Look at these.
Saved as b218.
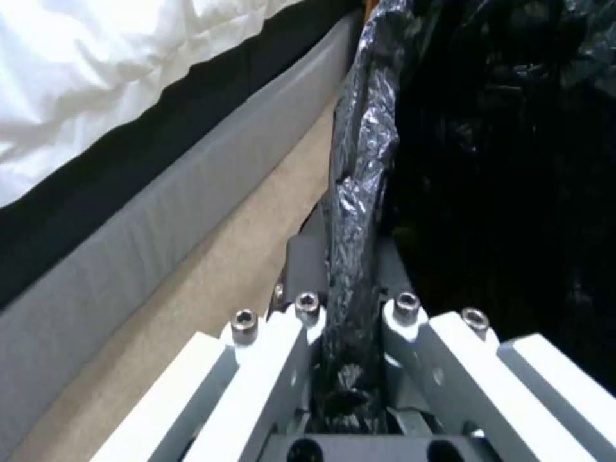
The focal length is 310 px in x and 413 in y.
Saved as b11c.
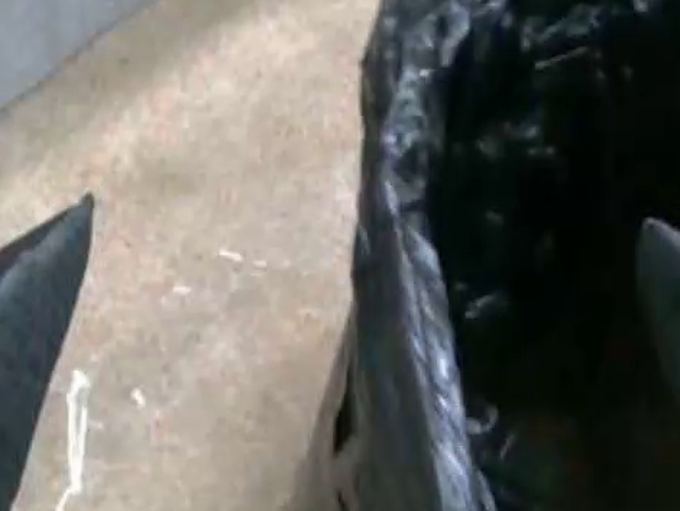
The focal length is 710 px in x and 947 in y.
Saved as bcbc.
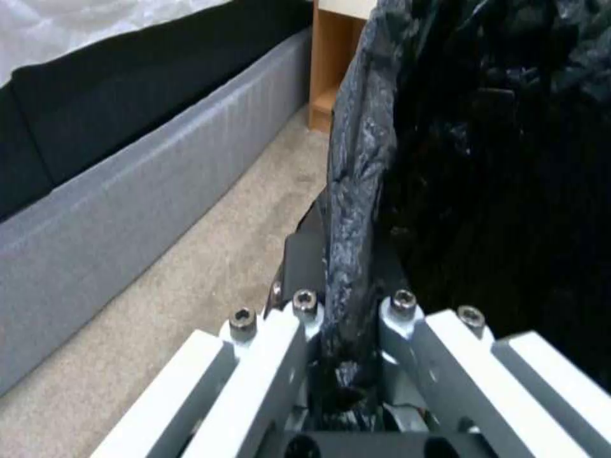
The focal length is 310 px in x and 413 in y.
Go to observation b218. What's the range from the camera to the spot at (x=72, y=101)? 363 millimeters
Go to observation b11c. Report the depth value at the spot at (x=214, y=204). 469 millimeters
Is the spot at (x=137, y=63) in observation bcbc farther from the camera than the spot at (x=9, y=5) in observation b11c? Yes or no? Yes
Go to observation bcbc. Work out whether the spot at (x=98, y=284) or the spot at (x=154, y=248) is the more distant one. The spot at (x=154, y=248)
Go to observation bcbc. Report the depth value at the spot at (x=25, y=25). 351 millimeters
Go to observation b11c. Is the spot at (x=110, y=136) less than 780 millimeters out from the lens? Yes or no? Yes
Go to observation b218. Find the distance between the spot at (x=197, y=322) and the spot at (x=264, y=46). 530 millimeters
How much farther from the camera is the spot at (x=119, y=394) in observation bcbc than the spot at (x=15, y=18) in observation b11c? 72 millimeters
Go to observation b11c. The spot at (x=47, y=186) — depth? 441 millimeters
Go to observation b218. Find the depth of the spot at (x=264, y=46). 794 millimeters
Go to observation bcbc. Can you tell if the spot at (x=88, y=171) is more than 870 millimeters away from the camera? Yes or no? No
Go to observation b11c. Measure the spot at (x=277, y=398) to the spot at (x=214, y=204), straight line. 110 millimeters
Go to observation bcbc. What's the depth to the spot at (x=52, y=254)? 462 millimeters
